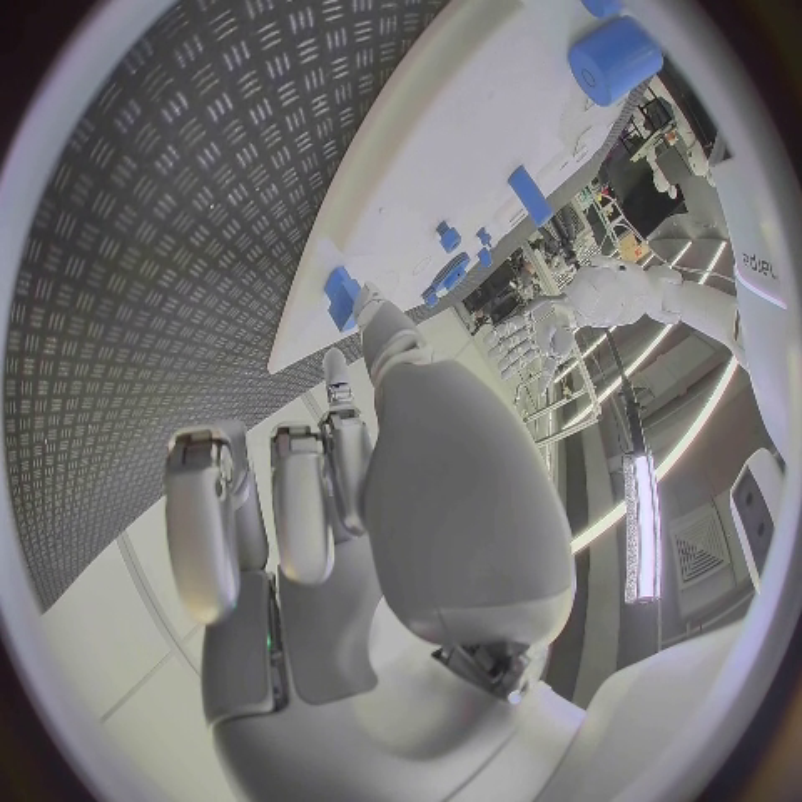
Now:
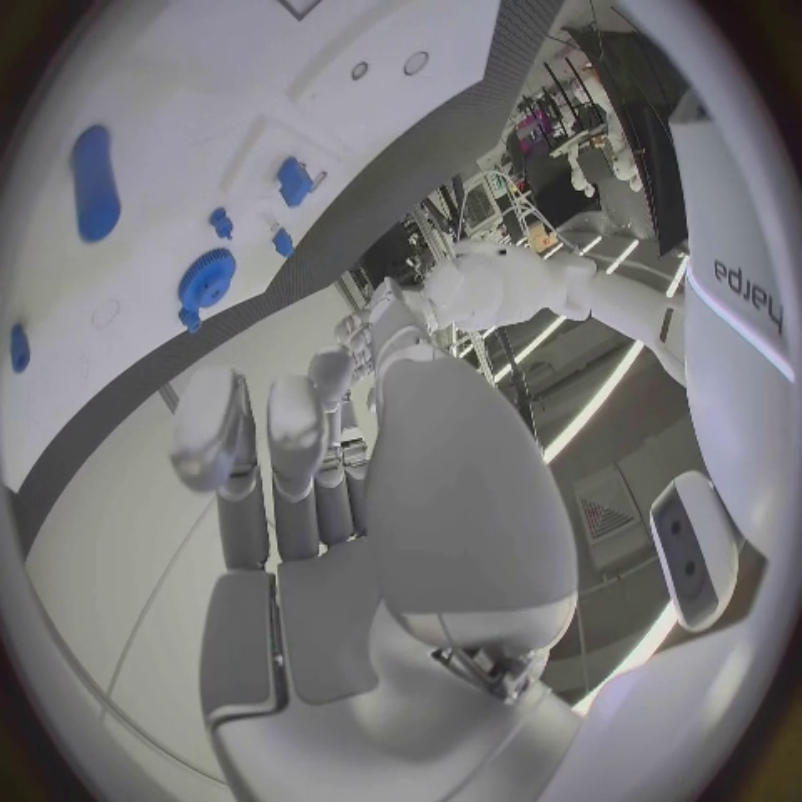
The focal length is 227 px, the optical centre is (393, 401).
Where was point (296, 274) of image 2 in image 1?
[458, 287]
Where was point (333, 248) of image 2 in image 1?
[484, 268]
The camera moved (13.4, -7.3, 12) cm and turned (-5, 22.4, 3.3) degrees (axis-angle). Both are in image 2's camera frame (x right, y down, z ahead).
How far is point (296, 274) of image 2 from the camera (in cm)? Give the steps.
In image 1: (458, 287)
Lens distortion: too large to triangulate
Depth by eye ≈ 40.1 cm
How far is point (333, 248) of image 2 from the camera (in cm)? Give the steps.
In image 1: (484, 268)
Lens distortion: too large to triangulate
Depth by eye ≈ 42.6 cm
